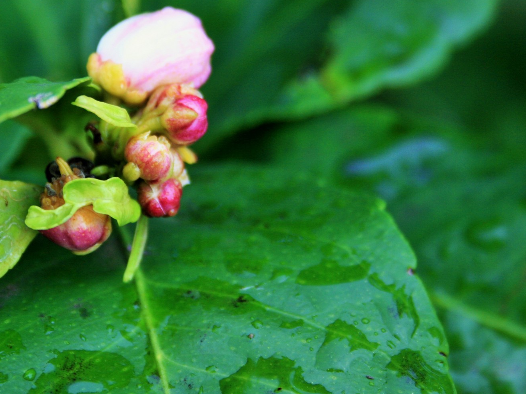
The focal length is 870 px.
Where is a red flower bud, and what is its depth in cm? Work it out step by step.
Location: (80, 222)
Edges: (55, 161), (91, 251)
Apparent size = sqrt((91 - 55)**2 + (251 - 161)**2) = 97 px
True size ~ 1.4 cm
Depth = focal length * true size / apparent size = 870 * 1.4 / 97 = 12.6 cm
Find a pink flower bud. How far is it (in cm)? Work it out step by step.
Location: (152, 54)
Edges: (88, 72), (209, 38)
Apparent size = sqrt((209 - 88)**2 + (72 - 38)**2) = 126 px
True size ~ 2.0 cm
Depth = focal length * true size / apparent size = 870 * 2.0 / 126 = 13.8 cm
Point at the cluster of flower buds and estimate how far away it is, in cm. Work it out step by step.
Location: (158, 117)
Edges: (82, 251), (184, 12)
Apparent size = sqrt((184 - 82)**2 + (251 - 12)**2) = 260 px
True size ~ 4.0 cm
Depth = focal length * true size / apparent size = 870 * 4.0 / 260 = 13.4 cm
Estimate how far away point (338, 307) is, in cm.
13.1
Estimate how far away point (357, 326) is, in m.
0.129
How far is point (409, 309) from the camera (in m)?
0.132
